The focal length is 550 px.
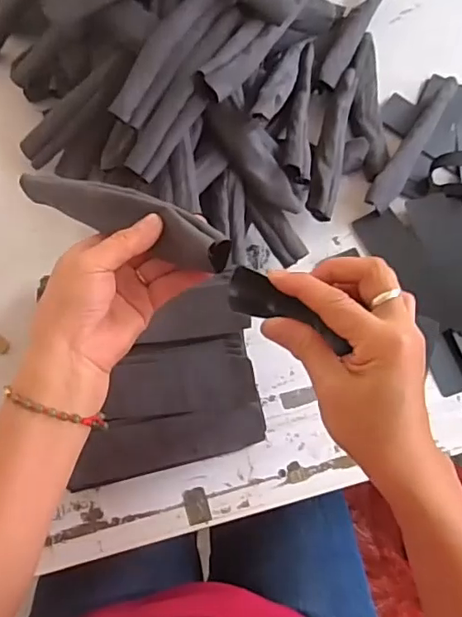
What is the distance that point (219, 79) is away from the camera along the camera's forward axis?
523mm

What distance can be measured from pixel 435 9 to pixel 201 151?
39.0cm

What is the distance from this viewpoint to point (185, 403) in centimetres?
48.0

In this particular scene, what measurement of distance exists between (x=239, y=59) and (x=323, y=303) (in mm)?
307

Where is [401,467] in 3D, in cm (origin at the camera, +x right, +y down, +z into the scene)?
(9.7, 9.3, 32.0)

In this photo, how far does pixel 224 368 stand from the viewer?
0.48 m

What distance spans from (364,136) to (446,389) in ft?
0.94

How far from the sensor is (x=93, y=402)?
363mm

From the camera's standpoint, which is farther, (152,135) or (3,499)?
(152,135)

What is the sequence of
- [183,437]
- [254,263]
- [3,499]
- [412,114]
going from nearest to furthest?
[3,499] → [183,437] → [254,263] → [412,114]

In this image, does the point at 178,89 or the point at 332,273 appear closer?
the point at 332,273

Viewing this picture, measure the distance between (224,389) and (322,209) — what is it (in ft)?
0.74

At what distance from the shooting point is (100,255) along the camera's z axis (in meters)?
0.36

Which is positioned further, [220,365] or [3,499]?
[220,365]

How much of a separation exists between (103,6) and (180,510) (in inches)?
18.81

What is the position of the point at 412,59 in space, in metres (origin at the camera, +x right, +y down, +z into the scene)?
(0.217, -0.297, 0.712)

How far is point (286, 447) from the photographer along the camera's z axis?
53.9 centimetres

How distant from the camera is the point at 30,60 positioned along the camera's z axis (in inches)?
23.70

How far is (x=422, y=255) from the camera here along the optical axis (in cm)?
61.7

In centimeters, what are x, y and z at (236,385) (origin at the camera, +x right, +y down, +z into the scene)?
(0.3, 6.9, 48.6)

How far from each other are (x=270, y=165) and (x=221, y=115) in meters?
0.07

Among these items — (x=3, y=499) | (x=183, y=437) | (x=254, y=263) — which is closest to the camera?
(x=3, y=499)

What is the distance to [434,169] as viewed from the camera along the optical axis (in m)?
0.65
